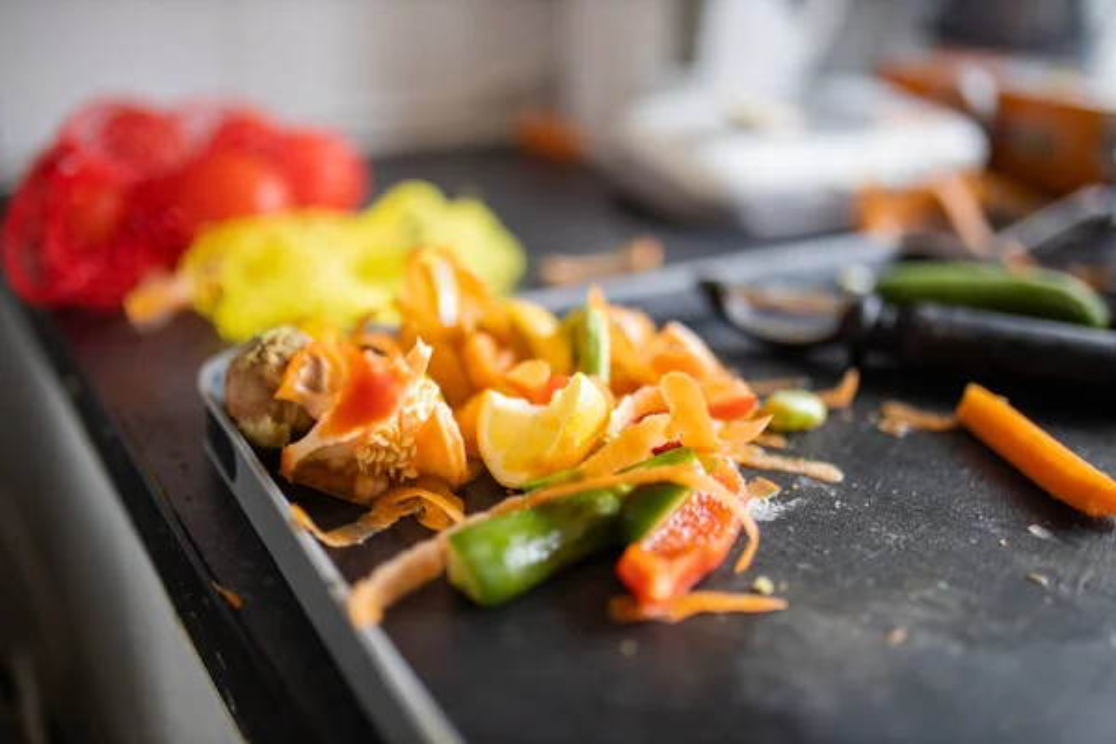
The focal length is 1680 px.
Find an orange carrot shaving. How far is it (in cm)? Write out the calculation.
Position in the image: (692, 607)
Endpoints: (609, 612), (785, 601)
Size in the image = sqrt((785 - 609)^2 + (612 - 601)^2) = 176 px
Physical size: about 5.9 cm
Distance from the camera = focal length * physical size / size in the image = 1680 * 5.9 / 176 = 56.3 cm
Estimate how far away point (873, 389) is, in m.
0.750
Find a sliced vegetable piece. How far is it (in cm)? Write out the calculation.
Position in the image: (540, 538)
Endpoints: (452, 583), (696, 460)
Size in the image = sqrt((696 - 452)^2 + (583 - 460)^2) = 273 px
Physical size: about 9.2 cm
Distance from the camera = focal length * physical size / size in the image = 1680 * 9.2 / 273 = 56.6 cm
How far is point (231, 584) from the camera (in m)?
0.595
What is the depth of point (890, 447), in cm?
69.0
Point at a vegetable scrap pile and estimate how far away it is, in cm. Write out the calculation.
Position in the image: (532, 428)
Endpoints: (225, 395), (839, 478)
Size in the image = sqrt((839 - 225)^2 + (478 - 395)^2) = 620 px
Physical size: about 22.9 cm
Distance from the camera = focal length * physical size / size in the image = 1680 * 22.9 / 620 = 62.1 cm
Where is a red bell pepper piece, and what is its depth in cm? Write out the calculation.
Position in the image: (681, 549)
Endpoints: (631, 592), (737, 490)
Size in the image = sqrt((737 - 631)^2 + (592 - 490)^2) = 147 px
Physical size: about 5.0 cm
Distance from the camera = focal length * physical size / size in the image = 1680 * 5.0 / 147 = 57.1 cm
